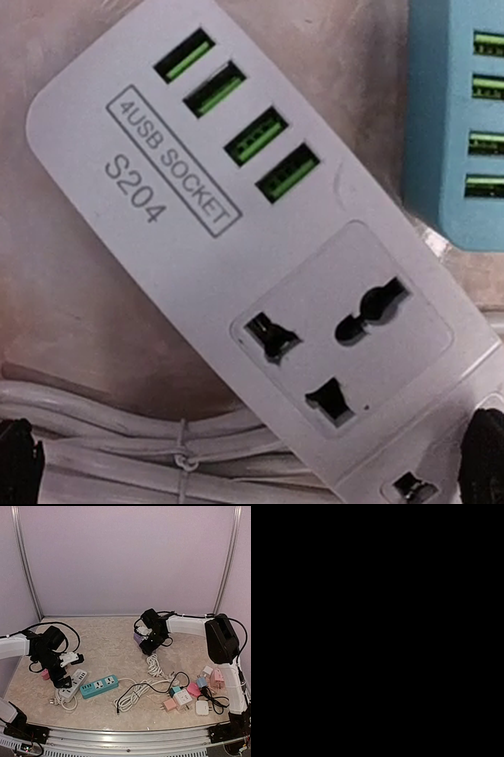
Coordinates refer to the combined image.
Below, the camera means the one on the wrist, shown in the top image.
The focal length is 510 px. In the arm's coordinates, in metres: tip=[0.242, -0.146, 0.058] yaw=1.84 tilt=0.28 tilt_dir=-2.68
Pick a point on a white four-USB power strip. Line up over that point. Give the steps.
White four-USB power strip: at (256, 283)
Where the gripper would land: (250, 436)
Gap right in the picture ≈ 0.001 m
Gap up in the picture ≈ 0.032 m
Picture right, in the arm's axes = (cos(yaw), sin(yaw)) = (cos(1.84), sin(1.84)) = (-0.266, 0.964)
Picture up, in the arm's axes = (-sin(yaw), cos(yaw)) = (-0.964, -0.266)
Move = gap right * picture right + gap up * picture up = 0.001 * (-0.266, 0.964) + 0.032 * (-0.964, -0.266) = (-0.031, -0.008) m
Goal = tip + move = (0.242, -0.146) + (-0.031, -0.008) = (0.211, -0.154) m
Distance to move = sqrt((-0.031)^2 + (-0.008)^2) = 0.032 m
Lined up to begin with (within 0.02 m)? 0.032 >= 0.02, so no
